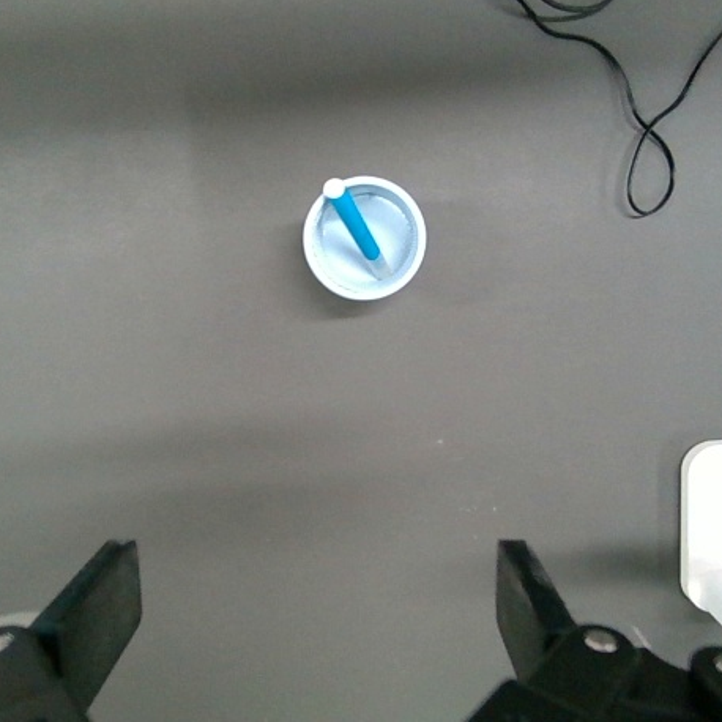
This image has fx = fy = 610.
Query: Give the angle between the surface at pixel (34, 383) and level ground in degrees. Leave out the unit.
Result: 0
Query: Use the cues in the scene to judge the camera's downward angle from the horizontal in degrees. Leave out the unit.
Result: 80
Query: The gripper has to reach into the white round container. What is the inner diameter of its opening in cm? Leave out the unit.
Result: 8.1
